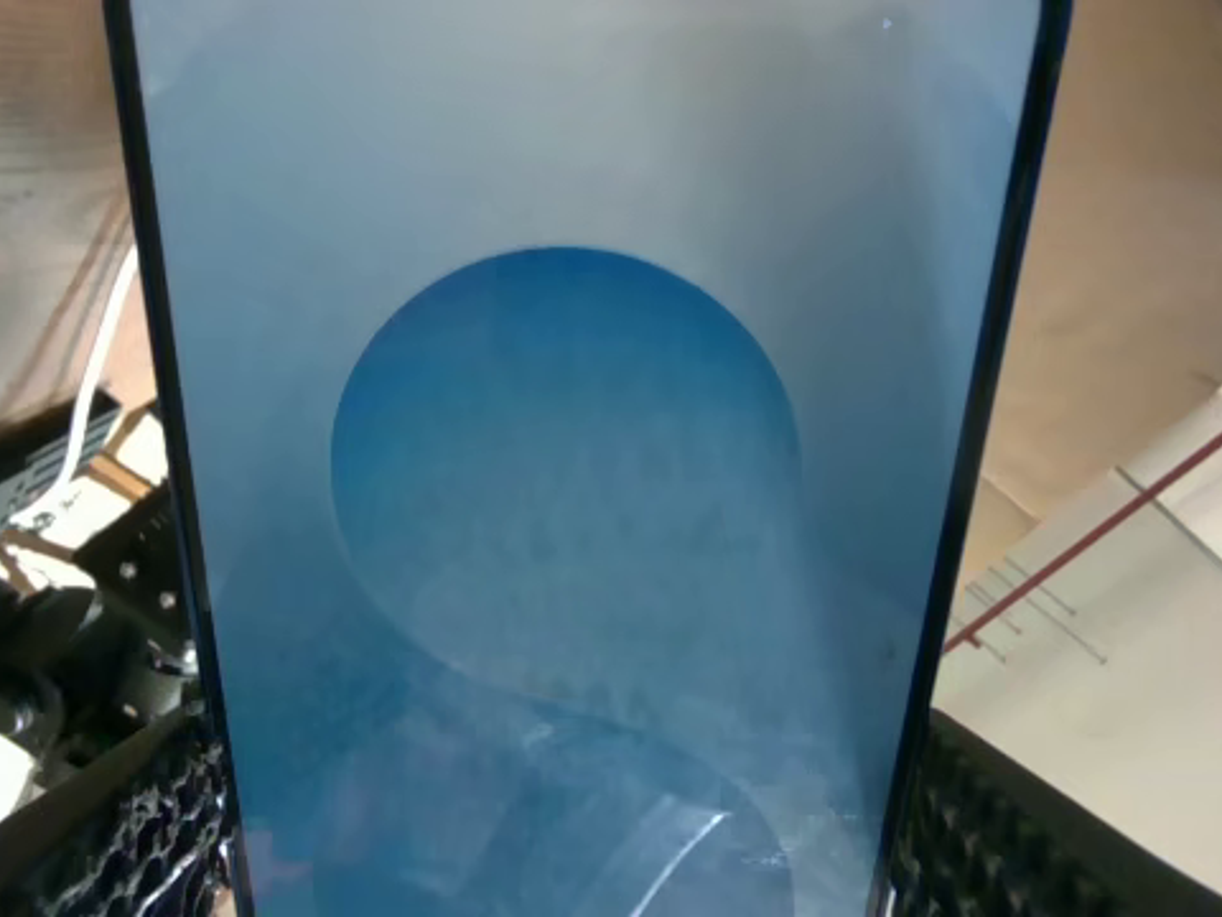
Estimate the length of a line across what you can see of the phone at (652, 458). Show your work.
Actual span ≈ 7.4 cm
Edge pixels: (171, 458), (978, 458)
Span in the image = 978 - 171 = 807 px
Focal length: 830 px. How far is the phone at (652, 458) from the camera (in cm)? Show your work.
Depth = focal length · actual span / span in the image = 830 · 7.4 / 807 = 7.6 cm
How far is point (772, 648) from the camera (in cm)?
8.2
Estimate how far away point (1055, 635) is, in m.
3.377
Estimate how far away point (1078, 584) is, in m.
3.350
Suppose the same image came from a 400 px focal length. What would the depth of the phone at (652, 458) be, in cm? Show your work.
Depth = focal length · actual span / span in the image = 400 · 7.4 / 807 = 3.7 cm
